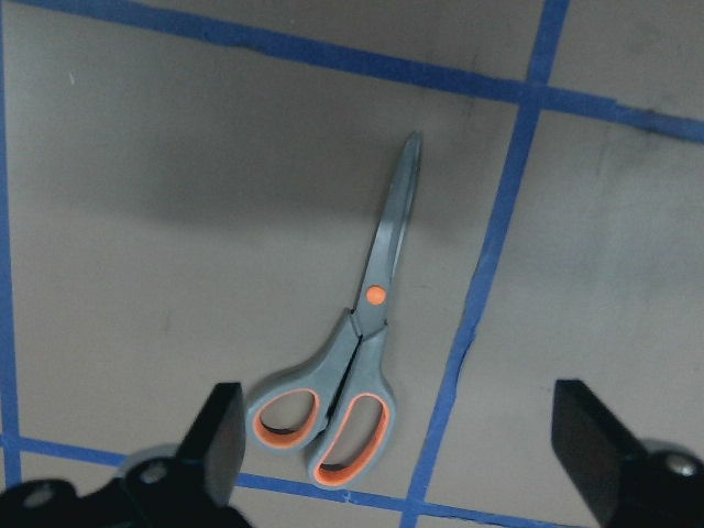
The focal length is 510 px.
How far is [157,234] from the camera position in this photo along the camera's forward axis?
0.828ft

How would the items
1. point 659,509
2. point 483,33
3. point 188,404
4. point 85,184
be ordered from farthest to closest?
1. point 188,404
2. point 85,184
3. point 483,33
4. point 659,509

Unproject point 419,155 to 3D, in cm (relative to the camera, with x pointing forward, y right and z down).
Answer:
(23.9, 3.0, -5.0)

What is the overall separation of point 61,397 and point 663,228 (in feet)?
1.070

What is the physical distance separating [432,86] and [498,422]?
0.181 meters

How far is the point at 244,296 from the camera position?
261 mm

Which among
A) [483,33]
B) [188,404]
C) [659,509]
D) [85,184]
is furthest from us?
[188,404]

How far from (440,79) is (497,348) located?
0.454 feet

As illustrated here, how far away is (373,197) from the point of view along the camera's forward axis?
0.807 ft

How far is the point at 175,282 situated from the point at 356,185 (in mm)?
105

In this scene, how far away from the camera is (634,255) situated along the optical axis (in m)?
0.252

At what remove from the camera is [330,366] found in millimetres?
266

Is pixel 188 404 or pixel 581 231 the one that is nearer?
pixel 581 231

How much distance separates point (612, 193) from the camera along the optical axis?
0.243 meters

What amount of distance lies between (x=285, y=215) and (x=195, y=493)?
17.0 centimetres

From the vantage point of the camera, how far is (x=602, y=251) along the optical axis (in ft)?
0.825

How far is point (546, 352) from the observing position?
0.879 feet

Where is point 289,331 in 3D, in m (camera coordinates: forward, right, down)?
(0.266, -0.035, 0.036)

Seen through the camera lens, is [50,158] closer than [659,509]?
No

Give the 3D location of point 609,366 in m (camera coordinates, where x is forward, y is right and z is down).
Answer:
(0.269, 0.134, 0.055)

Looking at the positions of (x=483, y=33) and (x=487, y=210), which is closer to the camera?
(x=483, y=33)

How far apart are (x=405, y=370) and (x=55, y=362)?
7.38 inches

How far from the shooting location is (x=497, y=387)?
0.275 metres
